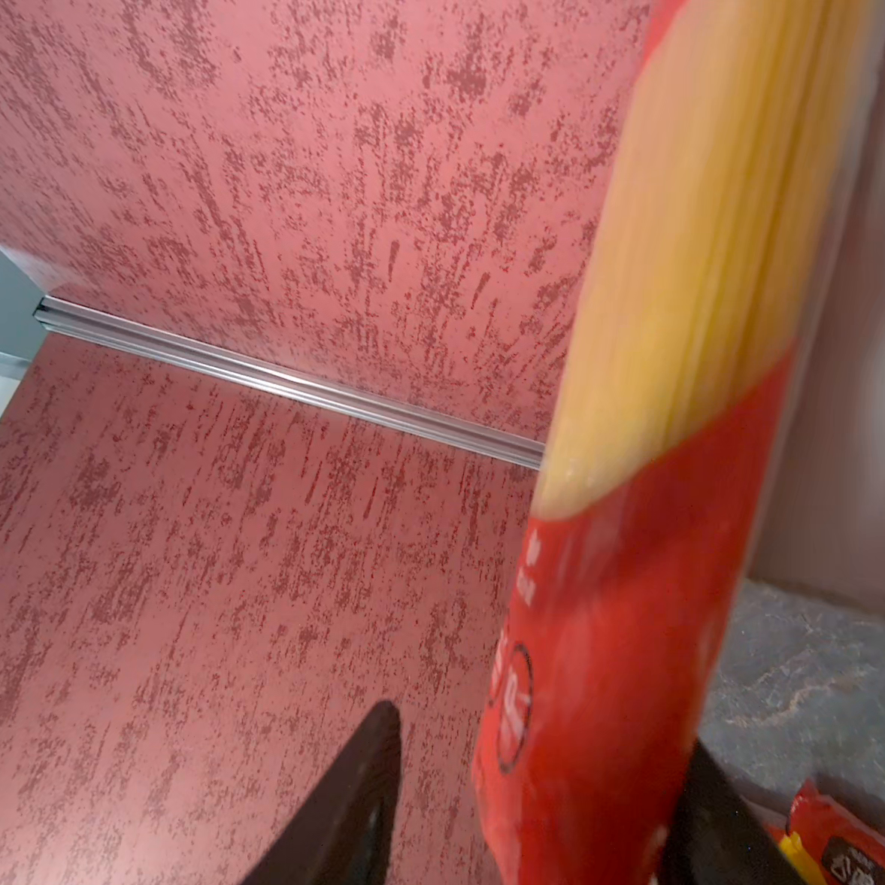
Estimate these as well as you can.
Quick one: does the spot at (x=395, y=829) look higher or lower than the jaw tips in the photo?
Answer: Lower.
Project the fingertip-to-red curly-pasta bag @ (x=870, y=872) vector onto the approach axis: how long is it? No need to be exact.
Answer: Approx. 0.12 metres.
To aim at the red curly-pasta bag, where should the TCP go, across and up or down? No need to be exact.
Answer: 0.25 metres to the right / 0.32 metres down.
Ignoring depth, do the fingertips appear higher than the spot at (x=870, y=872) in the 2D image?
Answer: Yes.
